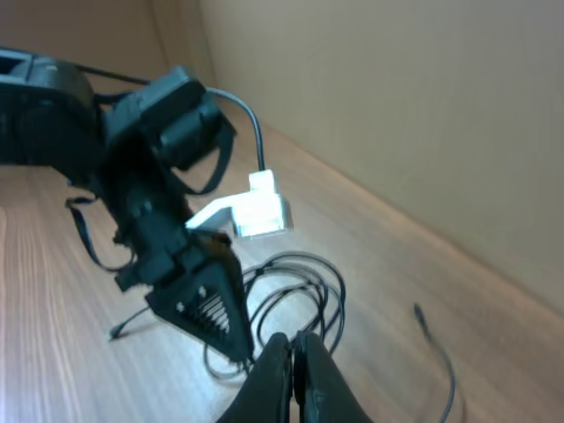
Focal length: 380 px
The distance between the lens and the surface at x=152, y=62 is 35.3 inches.
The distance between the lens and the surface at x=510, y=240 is 18.4 inches.
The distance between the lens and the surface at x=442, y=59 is 16.9 inches.
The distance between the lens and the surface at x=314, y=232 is 24.0 inches.
